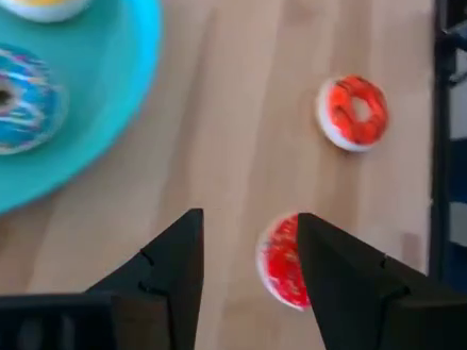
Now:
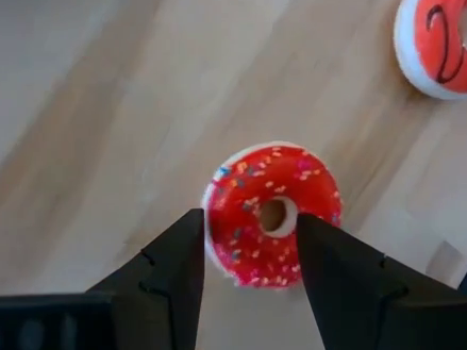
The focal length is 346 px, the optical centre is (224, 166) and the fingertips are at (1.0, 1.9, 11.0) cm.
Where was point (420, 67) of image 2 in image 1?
[343, 139]
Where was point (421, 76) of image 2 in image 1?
[346, 143]
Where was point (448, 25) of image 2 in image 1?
[347, 113]
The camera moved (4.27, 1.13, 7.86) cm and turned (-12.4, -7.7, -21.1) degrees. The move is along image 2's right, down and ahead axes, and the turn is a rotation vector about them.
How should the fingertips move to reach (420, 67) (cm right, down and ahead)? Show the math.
Match in image 1: (343, 139)
Lens distortion: small
With the camera's turn undone = (343, 139) rotated by (12.4, 7.7, 21.1) degrees = (417, 118)
Parallax in y = 118 − 67 = 51 px
Pixels from centre = 118 − 166 = -48 px
Depth = (focal length × move down − pixels from centre × move ahead) / parallax = (346 × 1.13 − (-48) × 7.86) / 51 = (390.98 − (-377.28)) / 51 = 768.26 / 51 = 15.1 cm
Right of the camera ≈ 8.7 cm
Down from the camera ≈ -4.4 cm
Offset = (right, down, depth) − fingertips = (8.7, -4.4, 15.1) − (1.0, 1.9, 11.0) = (7.7, -6.3, 4.1) cm
Would closing now pinch that exact spot? no
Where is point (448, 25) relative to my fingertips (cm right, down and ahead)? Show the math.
Match in image 1: (347, 113)
Lens distortion: small
With the camera's turn undone = (347, 113) rotated by (12.4, 7.7, 21.1) degrees = (435, 92)
Parallax in y = 92 − 25 = 67 px
Pixels from centre = 92 − 166 = -74 px
Depth = (focal length × move down − pixels from centre × move ahead) / parallax = (346 × 1.13 − (-74) × 7.86) / 67 = (390.98 − (-581.64)) / 67 = 972.62 / 67 = 14.5 cm
Right of the camera = (x − centre x) × depth / focal length = (448 − 224) × 14.5 / 346 = 9.4 cm
Down from the camera = (y − centre y) × depth / focal length = (25 − 166) × 14.5 / 346 = -5.9 cm
Offset = (right, down, depth) − fingertips = (9.4, -5.9, 14.5) − (1.0, 1.9, 11.0) = (8.4, -7.8, 3.5) cm
Would closing now pinch that exact spot? no
